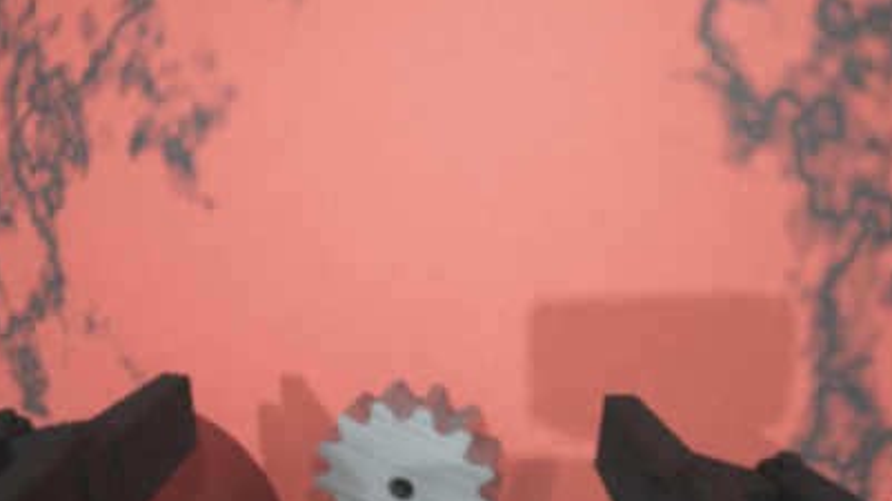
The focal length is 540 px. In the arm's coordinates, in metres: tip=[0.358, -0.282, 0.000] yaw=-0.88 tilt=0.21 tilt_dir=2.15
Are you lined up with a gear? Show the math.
Gear: pixel (417, 457)
Going straight down, the gripper lands at: (433, 370)
Offset right in the picture ≈ 0.000 m
Offset up in the picture ≈ -0.017 m
Picture right, in the arm's axes = (cos(yaw), sin(yaw)) = (cos(-0.88), sin(-0.88)) = (0.637, -0.771)
Picture up, in the arm's axes = (-sin(yaw), cos(yaw)) = (0.771, 0.637)
Move = offset right · picture right + offset up · picture up = 0.000 · (0.637, -0.771) + (-0.017) · (0.771, 0.637) = (-0.013, -0.011) m
New position = tip + move = (0.358, -0.282) + (-0.013, -0.011) = (0.345, -0.293) m
Distance to move = √((-0.013)² + (-0.011)²) = 0.017 m
Lined up (within 0.02 m)? 0.017 < 0.02, so yes
